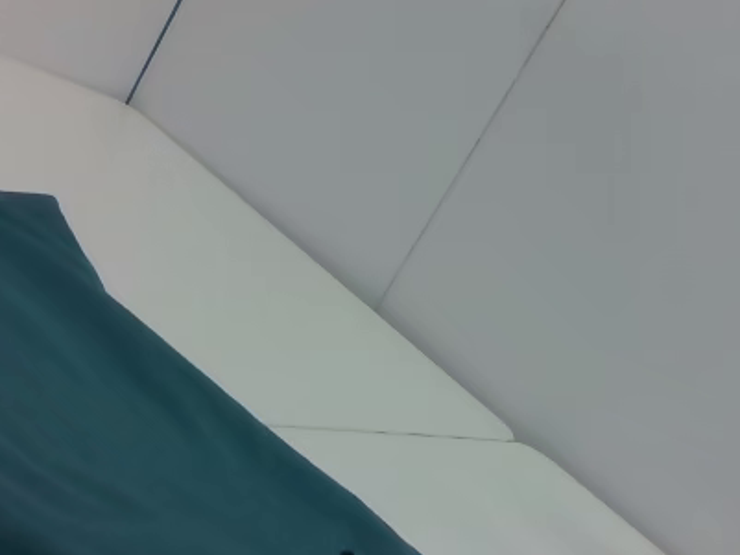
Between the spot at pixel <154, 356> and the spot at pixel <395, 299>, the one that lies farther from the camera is the spot at pixel <395, 299>.
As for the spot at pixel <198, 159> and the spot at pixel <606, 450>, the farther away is the spot at pixel <198, 159>.
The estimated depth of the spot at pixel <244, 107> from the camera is 113.4 centimeters.
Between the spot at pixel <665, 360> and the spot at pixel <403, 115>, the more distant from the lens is the spot at pixel <403, 115>.
